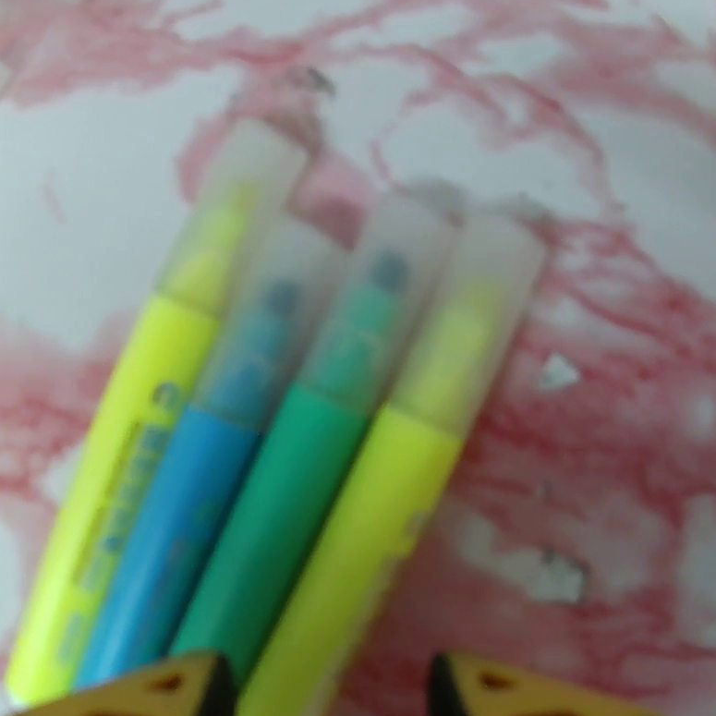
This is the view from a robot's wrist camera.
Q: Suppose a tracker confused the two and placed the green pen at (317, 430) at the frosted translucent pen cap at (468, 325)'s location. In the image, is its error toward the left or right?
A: right
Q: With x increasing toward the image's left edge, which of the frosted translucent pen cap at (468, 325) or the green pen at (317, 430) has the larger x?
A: the green pen
